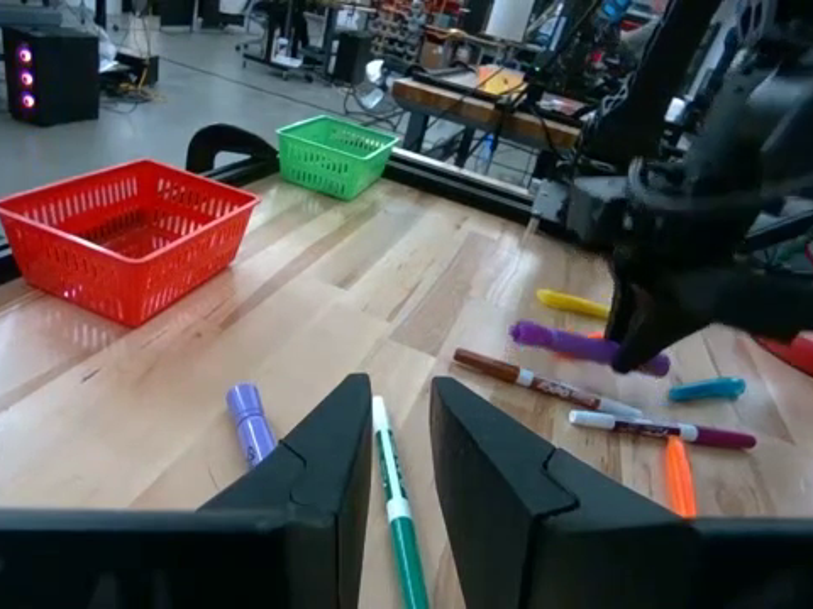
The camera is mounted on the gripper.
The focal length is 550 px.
- If a crop mistakenly cut the red basket near (x=126, y=234) out of the photo, which half was kept, right or left?
- Right.
- Put a dot at the midpoint of the purple marker near (x=597, y=349) and the green marker near (x=403, y=533): is the green marker near (x=403, y=533) to the dot's left or right?
- Left.
- Which way, right or left, should the robot turn its wrist to bring the purple marker near (x=597, y=349) to the middle of the picture?
- Right.
- Of the purple marker near (x=597, y=349) and the green marker near (x=403, y=533), is the purple marker near (x=597, y=349) the one that isn't nearer the camera?
- Yes.
